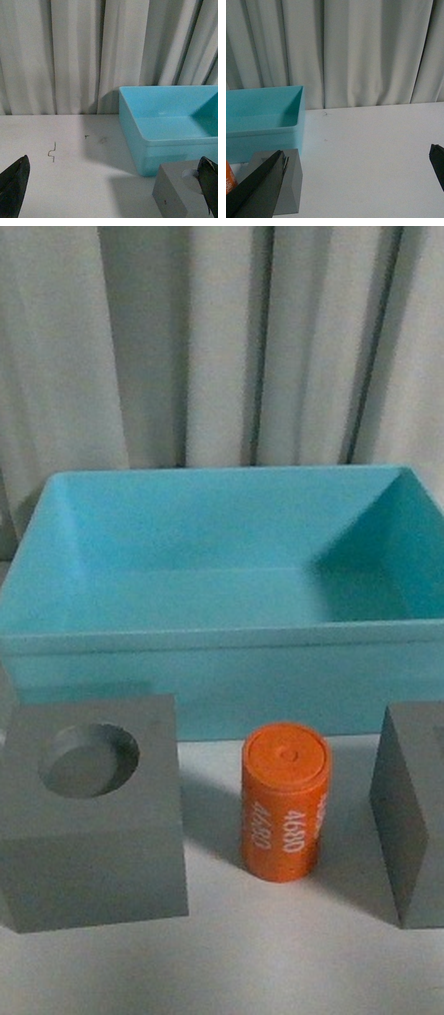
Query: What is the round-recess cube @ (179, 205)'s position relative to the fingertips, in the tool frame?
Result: 116mm to the right, 185mm down and 110mm forward.
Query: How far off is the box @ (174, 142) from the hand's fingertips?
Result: 297mm.
